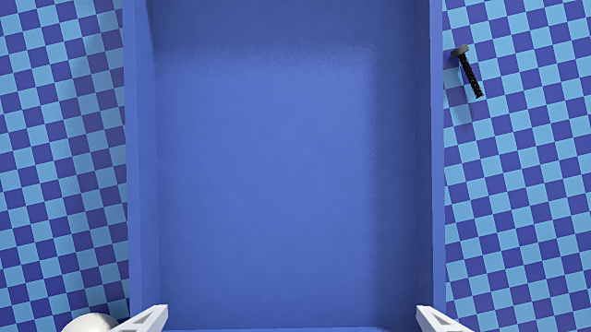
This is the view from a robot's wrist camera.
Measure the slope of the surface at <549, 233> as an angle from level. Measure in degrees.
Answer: ~0 deg
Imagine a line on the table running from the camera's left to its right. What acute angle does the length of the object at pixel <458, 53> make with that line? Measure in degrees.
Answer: ~65 deg
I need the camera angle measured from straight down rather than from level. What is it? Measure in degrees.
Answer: ~1 deg
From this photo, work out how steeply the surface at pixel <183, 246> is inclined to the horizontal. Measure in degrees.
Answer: ~0 deg
